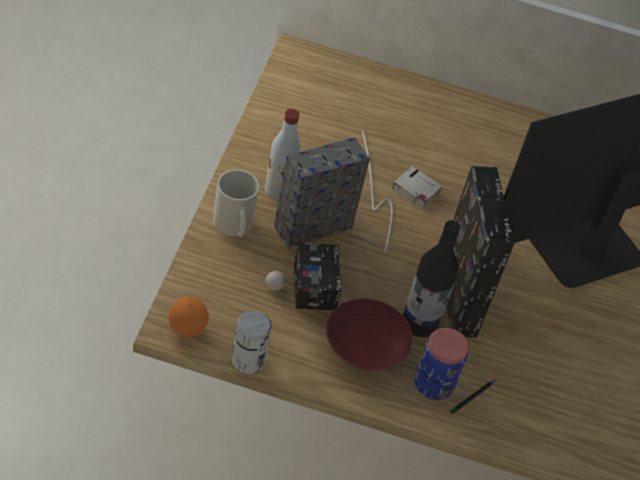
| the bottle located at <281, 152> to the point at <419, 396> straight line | 0.59 metres. |
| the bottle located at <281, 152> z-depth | 2.76 metres. |
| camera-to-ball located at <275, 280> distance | 2.68 metres. |
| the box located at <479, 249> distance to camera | 2.52 metres. |
